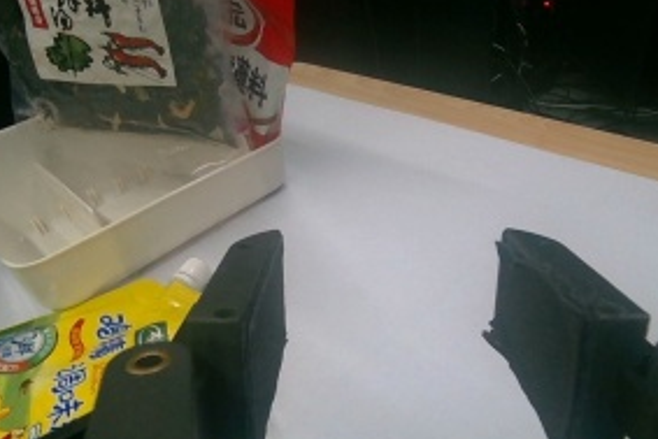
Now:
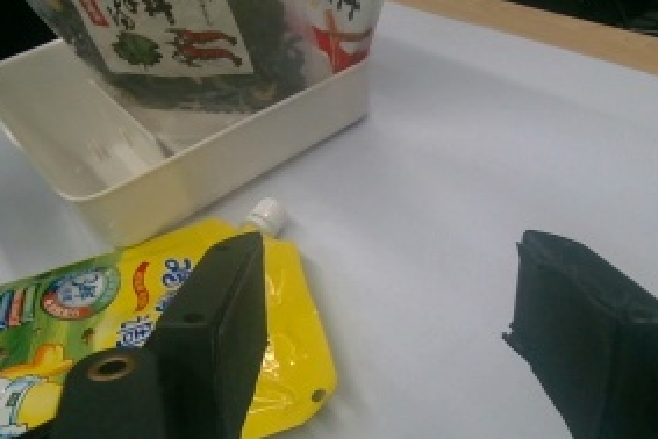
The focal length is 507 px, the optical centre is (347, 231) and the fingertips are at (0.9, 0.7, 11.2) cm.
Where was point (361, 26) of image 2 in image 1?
[269, 112]
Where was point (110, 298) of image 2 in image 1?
[47, 352]
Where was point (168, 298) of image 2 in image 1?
[101, 347]
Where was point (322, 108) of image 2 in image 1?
[241, 179]
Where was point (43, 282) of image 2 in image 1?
out of view
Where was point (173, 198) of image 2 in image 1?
[108, 263]
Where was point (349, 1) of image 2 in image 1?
[258, 92]
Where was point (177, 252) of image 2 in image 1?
[111, 309]
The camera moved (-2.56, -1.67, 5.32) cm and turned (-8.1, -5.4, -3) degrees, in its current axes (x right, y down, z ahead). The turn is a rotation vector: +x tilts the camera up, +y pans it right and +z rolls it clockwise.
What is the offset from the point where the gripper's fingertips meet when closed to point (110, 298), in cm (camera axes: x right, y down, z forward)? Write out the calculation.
Match in image 1: (47, 352)
Lens distortion: small
Without the rotation = (47, 352) rotated by (8.1, 5.4, 3) degrees = (110, 261)
Shift in y = 261 - 298 = -37 px
Pixels from centre = 261 - 231 = 30 px
Depth = (focal length · move down - pixels from centre · move ahead) / shift = (507 · (-1.67) - 30 · 5.32) / (-37) = (-846.69 - 159.6) / (-37) = -1006.29 / (-37) = 27.2 cm
Right of the camera = (x - centre x) · depth / focal length = (110 - 347) · 27.2 / 507 = -12.7 cm
Down from the camera = (y - centre y) · depth / focal length = (298 - 231) · 27.2 / 507 = 3.6 cm
Offset = (right, down, depth) - fingertips = (-12.7, 3.6, 27.2) - (0.9, 0.7, 11.2) = (-13.6, 2.9, 16.0) cm
Would the fingertips close on that exact spot? no
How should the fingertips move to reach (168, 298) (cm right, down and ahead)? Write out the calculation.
Match in image 1: (101, 347)
Lens distortion: small
Without the rotation = (101, 347) rotated by (8.1, 5.4, 3) degrees = (158, 259)
Shift in y = 259 - 298 = -39 px
Pixels from centre = 259 - 231 = 28 px
Depth = (focal length · move down - pixels from centre · move ahead) / shift = (507 · (-1.67) - 28 · 5.32) / (-39) = (-846.69 - 148.96) / (-39) = -995.65 / (-39) = 25.5 cm
Right of the camera = (x - centre x) · depth / focal length = (168 - 347) · 25.5 / 507 = -9.0 cm
Down from the camera = (y - centre y) · depth / focal length = (298 - 231) · 25.5 / 507 = 3.4 cm
Offset = (right, down, depth) - fingertips = (-9.0, 3.4, 25.5) - (0.9, 0.7, 11.2) = (-9.9, 2.7, 14.3) cm
Would the fingertips close on that exact spot? no
